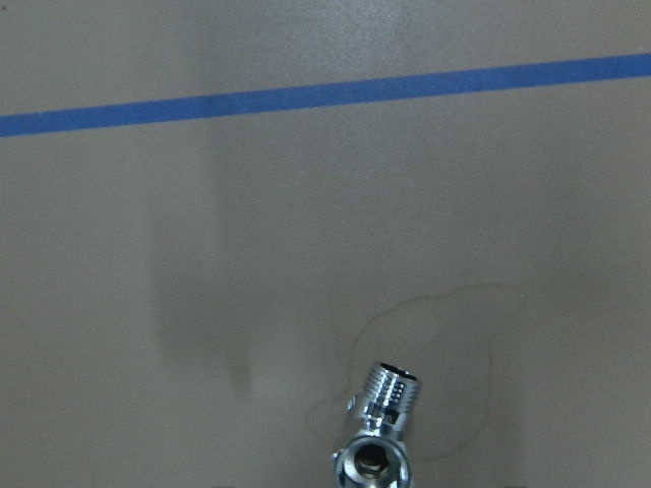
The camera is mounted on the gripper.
Q: Tell me how far into the scene pixel (x=487, y=463) sits, measured from the camera. Measure in cm. Round it.
A: 20 centimetres
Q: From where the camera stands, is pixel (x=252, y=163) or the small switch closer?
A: no small switch in this image
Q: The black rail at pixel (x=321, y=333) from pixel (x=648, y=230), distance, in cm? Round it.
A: not in the image
Q: Point to the pipe, then give the depth in cm.
A: (x=378, y=438), 16 centimetres
